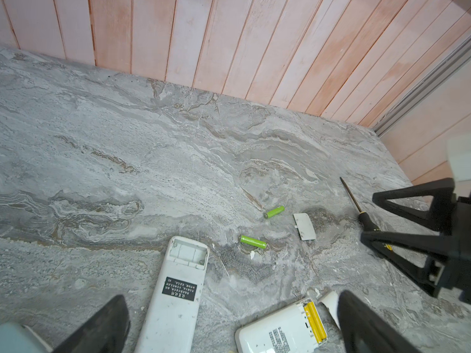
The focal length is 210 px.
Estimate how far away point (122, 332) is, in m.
0.088
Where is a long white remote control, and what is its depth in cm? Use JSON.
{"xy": [174, 303], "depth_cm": 23.6}
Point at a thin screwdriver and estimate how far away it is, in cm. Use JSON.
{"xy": [352, 198], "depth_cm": 49.4}
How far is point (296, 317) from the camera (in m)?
0.282
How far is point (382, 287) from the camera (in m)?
0.385
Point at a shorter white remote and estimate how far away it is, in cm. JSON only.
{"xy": [279, 338], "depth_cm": 25.8}
